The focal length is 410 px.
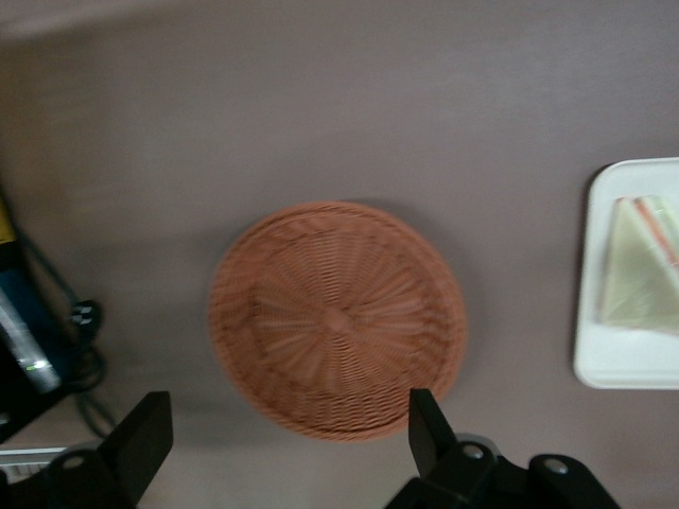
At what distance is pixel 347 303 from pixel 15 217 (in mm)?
459

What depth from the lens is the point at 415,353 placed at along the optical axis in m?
0.504

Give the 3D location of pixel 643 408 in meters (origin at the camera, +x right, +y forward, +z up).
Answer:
(0.369, 0.502, -0.183)

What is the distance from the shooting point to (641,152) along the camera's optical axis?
1.402ft

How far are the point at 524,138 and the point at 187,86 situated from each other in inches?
15.05

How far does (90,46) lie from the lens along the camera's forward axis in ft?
1.561

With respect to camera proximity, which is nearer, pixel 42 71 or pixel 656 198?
pixel 656 198

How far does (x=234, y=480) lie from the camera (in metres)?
0.618

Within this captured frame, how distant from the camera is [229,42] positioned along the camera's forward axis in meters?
0.454

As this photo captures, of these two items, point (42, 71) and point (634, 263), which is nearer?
point (634, 263)

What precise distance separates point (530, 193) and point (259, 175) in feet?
1.017

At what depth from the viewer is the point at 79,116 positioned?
49.9cm

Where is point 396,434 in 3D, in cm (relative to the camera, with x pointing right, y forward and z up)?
(7.3, 55.8, -23.7)

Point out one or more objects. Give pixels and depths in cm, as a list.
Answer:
- round reddish-brown wicker basket (336,319): 51.3 cm
- sandwich (640,266): 45.5 cm
- cream tray (627,365): 48.7 cm

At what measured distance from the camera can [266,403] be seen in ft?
1.714

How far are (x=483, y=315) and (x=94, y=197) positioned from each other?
51.0 cm

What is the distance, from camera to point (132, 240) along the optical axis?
0.533 m

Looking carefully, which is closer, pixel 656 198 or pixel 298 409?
pixel 656 198
